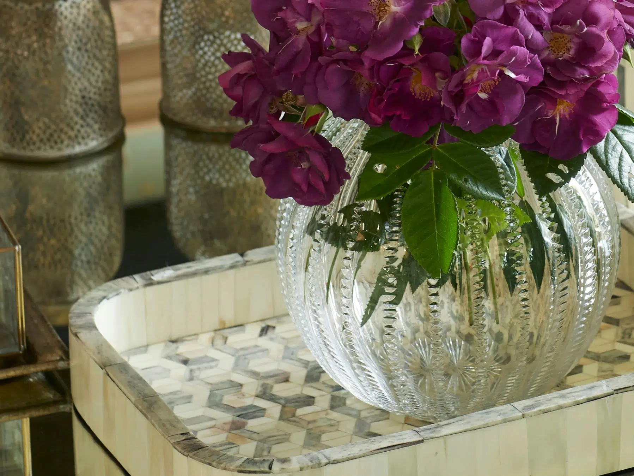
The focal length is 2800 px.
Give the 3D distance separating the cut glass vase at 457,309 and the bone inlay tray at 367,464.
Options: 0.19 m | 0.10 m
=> 0.10 m
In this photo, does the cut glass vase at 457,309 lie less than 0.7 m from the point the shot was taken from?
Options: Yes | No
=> No
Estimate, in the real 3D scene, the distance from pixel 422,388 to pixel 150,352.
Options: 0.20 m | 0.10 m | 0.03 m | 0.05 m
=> 0.20 m
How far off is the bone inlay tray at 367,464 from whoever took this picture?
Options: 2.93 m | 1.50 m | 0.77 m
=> 1.50 m
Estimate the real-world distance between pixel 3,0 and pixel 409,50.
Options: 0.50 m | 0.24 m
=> 0.50 m
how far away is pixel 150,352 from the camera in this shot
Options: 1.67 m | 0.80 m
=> 1.67 m
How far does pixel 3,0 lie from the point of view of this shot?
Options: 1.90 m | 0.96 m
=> 1.90 m
